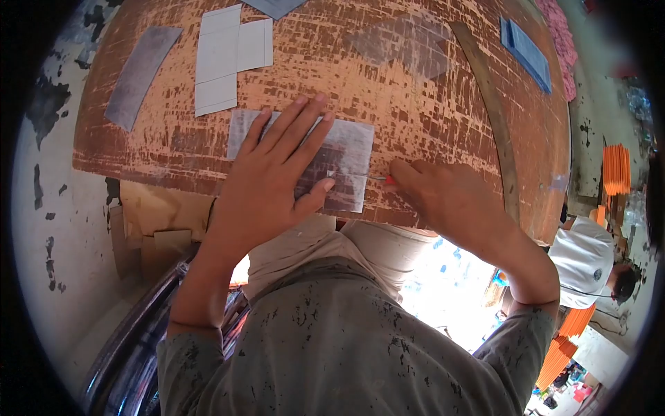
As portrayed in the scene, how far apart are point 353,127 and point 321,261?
10.92 inches

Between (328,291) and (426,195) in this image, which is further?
(328,291)

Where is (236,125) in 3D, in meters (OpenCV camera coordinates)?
(-0.119, -0.095, 0.216)

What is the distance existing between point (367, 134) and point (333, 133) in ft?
0.13

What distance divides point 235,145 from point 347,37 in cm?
19.6

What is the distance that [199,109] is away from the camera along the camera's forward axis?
0.20 metres

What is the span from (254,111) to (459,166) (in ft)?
0.77

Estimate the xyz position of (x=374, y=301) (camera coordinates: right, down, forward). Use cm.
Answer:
(6.2, 16.5, 34.2)

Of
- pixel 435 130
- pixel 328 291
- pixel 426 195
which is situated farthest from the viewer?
pixel 328 291

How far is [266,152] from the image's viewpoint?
20.8cm

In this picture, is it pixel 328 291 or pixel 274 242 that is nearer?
pixel 328 291

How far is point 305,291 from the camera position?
33.8 cm

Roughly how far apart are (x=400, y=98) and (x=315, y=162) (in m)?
0.14

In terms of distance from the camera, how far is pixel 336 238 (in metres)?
0.45

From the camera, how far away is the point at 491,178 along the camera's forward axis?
0.918ft

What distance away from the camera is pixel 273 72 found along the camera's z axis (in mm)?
209

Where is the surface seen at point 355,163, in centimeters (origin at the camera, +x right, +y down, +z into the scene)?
(2.0, -5.1, 24.8)

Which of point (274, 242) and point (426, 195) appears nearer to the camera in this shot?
point (426, 195)

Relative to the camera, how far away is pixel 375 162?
25.2 cm

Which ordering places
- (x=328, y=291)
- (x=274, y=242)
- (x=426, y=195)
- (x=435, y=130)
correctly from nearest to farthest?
(x=426, y=195) < (x=435, y=130) < (x=328, y=291) < (x=274, y=242)

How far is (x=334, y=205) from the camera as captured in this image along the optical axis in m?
0.26

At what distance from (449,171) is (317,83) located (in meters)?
0.18

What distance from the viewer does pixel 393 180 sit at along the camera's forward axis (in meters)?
0.22
